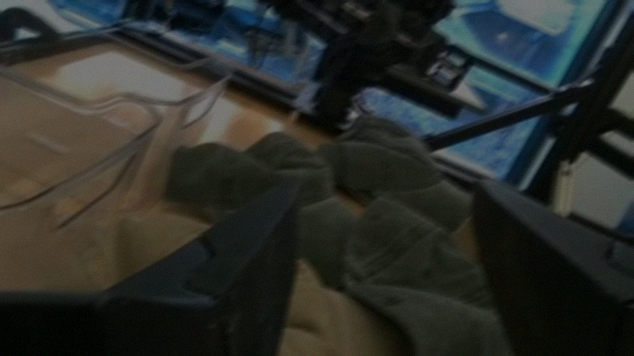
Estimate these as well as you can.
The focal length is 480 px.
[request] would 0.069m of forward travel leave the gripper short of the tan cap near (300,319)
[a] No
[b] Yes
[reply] b
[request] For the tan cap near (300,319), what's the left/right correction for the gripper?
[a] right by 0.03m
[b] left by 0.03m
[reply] b
